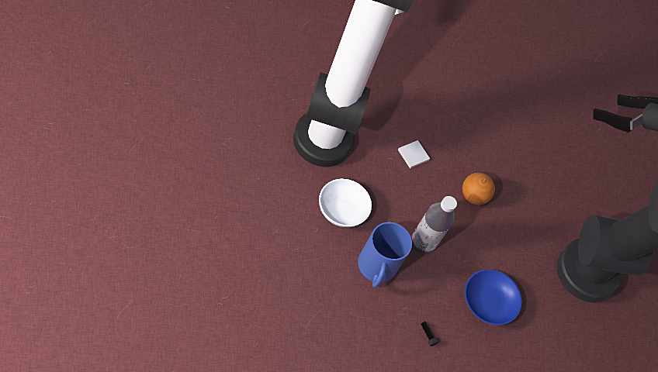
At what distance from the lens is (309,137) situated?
2.284 m

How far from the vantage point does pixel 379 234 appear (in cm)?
217.8

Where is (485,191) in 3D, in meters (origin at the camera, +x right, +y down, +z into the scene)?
(0.342, 0.011, 2.288)

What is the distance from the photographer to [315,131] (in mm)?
2251

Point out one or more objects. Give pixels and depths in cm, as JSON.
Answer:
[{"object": "tile", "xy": [413, 154], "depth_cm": 235.8}, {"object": "bolt", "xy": [429, 335], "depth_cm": 214.6}]

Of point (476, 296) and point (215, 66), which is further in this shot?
point (215, 66)

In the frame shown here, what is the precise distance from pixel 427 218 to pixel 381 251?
0.459ft

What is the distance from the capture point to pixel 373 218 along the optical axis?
2.266 metres

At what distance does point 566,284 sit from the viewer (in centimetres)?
227.0

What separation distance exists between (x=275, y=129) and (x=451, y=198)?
17.55 inches

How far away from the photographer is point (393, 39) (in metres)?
2.516

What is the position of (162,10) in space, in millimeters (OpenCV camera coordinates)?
(-383, -405, 2412)

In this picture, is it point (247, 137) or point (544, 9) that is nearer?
point (247, 137)

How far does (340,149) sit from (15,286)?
0.738 m

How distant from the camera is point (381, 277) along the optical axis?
2.102 meters

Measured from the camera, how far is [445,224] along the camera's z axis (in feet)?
7.004

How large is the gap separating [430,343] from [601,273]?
0.404m

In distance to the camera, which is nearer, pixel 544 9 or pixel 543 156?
pixel 543 156
